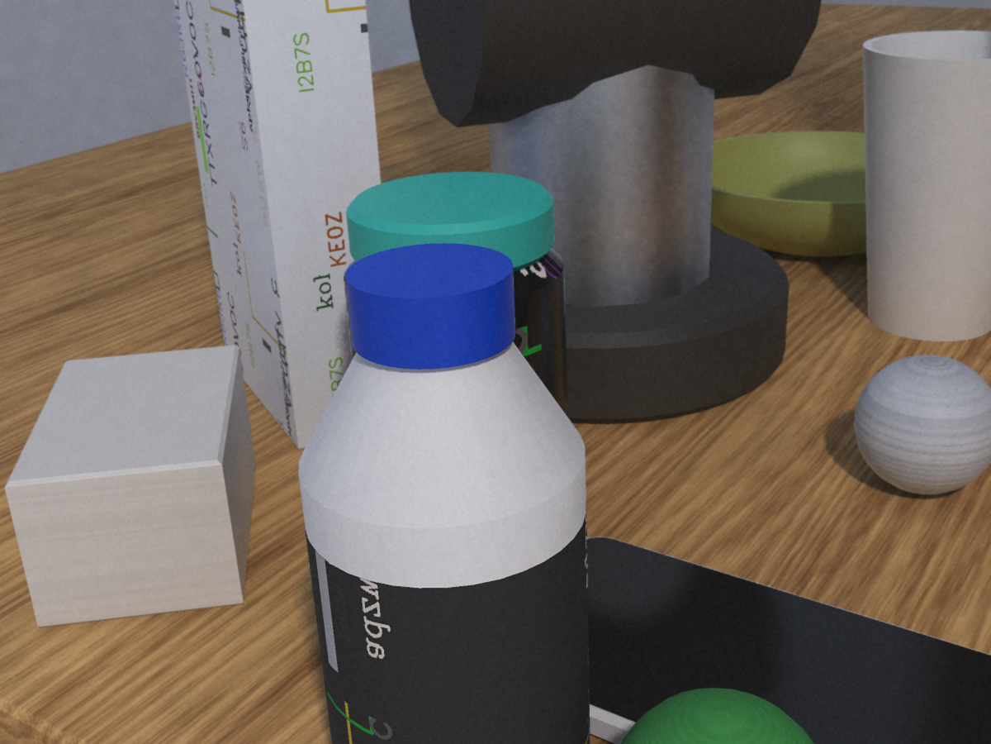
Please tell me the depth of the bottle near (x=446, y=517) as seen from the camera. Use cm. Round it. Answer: 20
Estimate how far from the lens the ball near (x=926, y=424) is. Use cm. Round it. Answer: 35
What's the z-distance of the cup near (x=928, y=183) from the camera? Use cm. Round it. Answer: 45
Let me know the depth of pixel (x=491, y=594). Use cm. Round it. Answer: 21
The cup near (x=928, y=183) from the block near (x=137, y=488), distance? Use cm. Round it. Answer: 31
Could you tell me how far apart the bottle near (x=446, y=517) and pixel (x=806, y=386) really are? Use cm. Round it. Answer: 27
